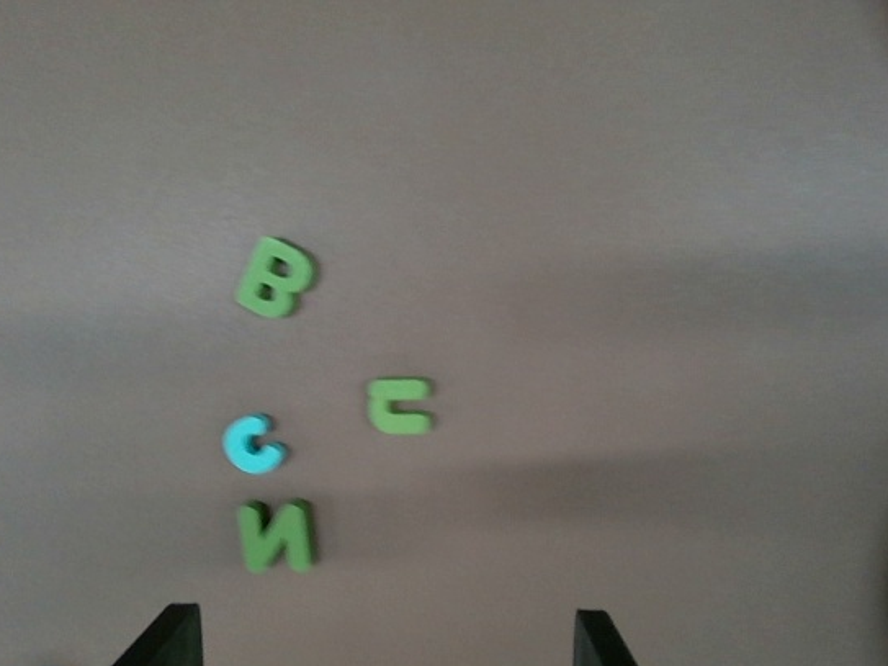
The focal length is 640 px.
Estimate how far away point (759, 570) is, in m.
0.275
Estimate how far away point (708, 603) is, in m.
0.280
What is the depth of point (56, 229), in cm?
27.6
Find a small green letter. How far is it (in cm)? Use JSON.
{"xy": [280, 270], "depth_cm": 26.9}
